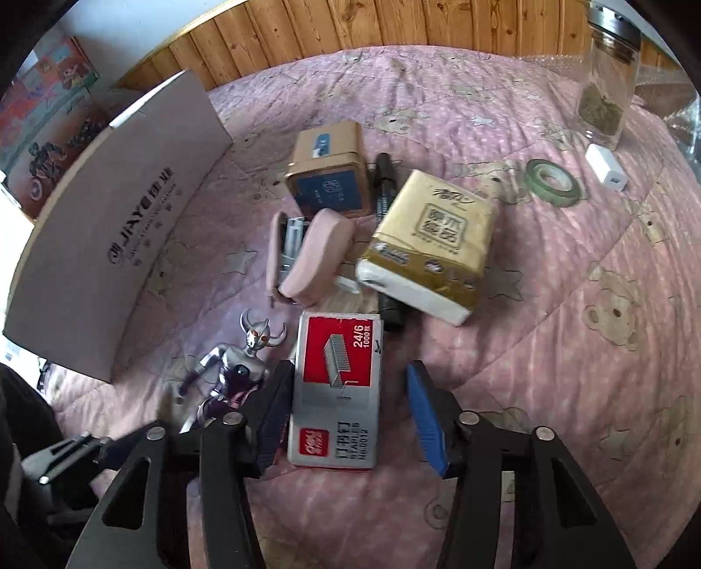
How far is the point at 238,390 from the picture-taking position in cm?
13.0

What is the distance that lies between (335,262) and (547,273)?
0.129 m

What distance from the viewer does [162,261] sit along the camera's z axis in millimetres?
206

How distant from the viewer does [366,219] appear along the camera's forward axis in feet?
0.568

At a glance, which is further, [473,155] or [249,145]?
[249,145]

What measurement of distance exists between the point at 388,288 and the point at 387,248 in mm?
19

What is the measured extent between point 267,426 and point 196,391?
0.101 m

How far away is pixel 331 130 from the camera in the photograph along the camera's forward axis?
154 mm

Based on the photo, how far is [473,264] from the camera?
11.0cm

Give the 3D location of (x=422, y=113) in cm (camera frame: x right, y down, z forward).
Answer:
(7.4, -19.0, 22.4)

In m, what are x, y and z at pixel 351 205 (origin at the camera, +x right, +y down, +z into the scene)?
(0.001, -0.059, 0.167)

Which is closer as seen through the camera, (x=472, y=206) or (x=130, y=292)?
(x=472, y=206)

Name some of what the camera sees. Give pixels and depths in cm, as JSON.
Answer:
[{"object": "pink quilt", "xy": [569, 306], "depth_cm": 11.9}]

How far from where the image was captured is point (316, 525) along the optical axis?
0.099 metres

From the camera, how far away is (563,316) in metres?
0.118

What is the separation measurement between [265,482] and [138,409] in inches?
4.70

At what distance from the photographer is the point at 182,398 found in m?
0.143

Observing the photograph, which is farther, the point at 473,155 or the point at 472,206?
the point at 473,155
